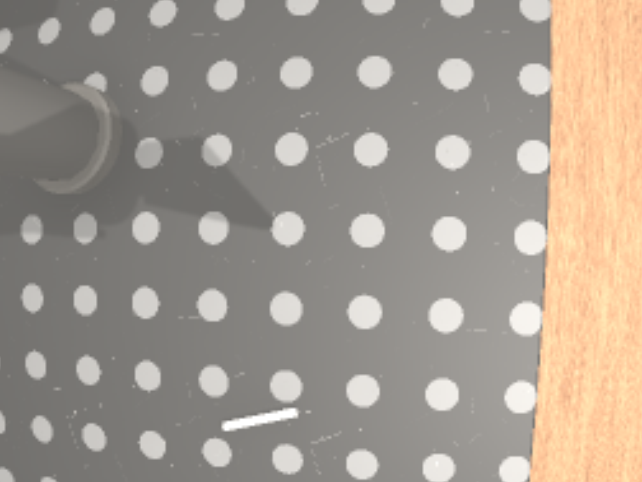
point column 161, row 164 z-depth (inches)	18
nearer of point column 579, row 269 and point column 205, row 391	point column 205, row 391
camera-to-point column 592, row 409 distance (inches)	45
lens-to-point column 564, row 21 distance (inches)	46
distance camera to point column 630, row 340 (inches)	44
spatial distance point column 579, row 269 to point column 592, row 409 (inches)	12
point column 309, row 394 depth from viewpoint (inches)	17
